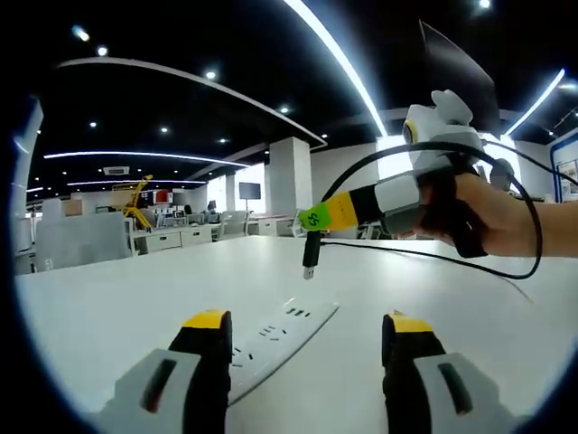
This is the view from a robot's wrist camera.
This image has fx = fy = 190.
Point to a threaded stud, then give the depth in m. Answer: no threaded stud in view
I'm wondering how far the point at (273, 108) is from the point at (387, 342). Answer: 3.60 m
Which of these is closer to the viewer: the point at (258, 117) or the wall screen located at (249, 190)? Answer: the point at (258, 117)
